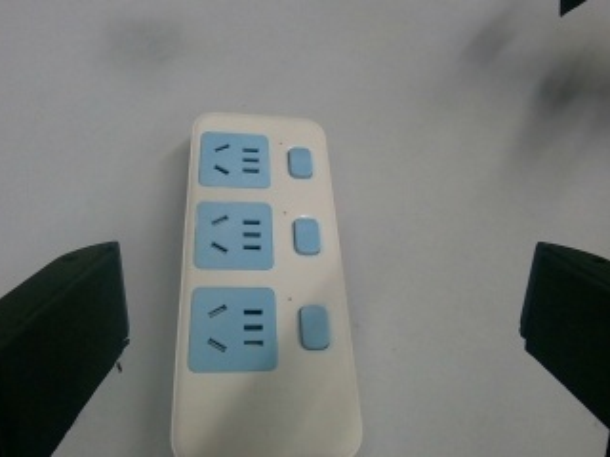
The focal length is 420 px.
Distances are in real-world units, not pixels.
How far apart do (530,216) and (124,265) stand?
239 mm

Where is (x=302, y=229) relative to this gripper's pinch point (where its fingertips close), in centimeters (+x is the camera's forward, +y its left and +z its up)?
(7.9, 0.6, 0.7)

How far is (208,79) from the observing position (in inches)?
10.62

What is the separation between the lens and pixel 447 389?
201 mm

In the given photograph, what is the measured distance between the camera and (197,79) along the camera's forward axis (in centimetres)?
26.8

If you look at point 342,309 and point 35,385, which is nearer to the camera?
point 35,385

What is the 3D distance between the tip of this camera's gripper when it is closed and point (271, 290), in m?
0.068

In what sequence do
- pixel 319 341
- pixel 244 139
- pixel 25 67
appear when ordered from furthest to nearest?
pixel 25 67 → pixel 244 139 → pixel 319 341

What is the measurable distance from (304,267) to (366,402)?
0.069m

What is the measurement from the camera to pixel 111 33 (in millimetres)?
273

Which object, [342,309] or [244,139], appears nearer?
[342,309]

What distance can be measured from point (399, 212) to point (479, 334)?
78 millimetres

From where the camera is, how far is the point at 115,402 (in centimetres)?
17.1

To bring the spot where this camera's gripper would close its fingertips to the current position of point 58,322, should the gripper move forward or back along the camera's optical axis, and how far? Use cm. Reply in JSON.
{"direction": "back", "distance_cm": 4.7}

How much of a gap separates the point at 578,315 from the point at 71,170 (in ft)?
0.761

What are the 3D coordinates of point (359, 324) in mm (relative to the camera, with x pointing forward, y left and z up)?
(208, -27, -48)

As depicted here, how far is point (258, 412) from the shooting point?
154 mm

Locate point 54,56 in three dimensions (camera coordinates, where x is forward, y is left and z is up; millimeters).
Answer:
(255, 160, 110)

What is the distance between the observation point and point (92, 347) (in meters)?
0.076

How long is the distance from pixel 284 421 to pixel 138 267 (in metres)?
0.103

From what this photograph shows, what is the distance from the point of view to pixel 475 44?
34.0 cm

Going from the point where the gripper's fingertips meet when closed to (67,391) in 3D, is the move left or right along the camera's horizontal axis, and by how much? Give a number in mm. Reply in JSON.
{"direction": "left", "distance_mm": 45}

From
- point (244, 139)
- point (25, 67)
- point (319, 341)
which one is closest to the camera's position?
point (319, 341)

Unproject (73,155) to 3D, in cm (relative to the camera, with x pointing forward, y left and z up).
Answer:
(22.4, 12.9, 4.1)

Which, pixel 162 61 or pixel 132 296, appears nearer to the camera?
pixel 132 296

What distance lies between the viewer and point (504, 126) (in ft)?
0.981

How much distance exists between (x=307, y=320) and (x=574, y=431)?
0.470ft
